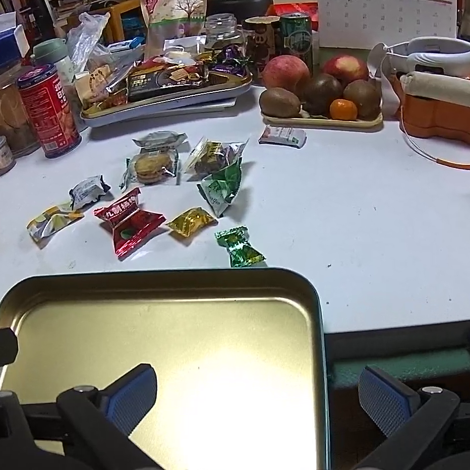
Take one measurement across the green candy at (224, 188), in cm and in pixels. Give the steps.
Physical size ≈ 4.5 cm
Opposite edges: (206, 201), (241, 178)
Size in pixels = sqrt((241 - 206)^2 + (201 - 178)^2) = 42 px
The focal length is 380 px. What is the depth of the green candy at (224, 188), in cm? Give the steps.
Depth = focal length * physical size / size in pixels = 380 * 4.5 / 42 = 40.7 cm
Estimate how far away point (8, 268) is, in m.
0.395
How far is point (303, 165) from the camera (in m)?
0.464
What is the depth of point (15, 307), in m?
0.321
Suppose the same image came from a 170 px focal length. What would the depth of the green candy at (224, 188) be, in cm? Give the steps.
Depth = focal length * physical size / size in pixels = 170 * 4.5 / 42 = 18.2 cm
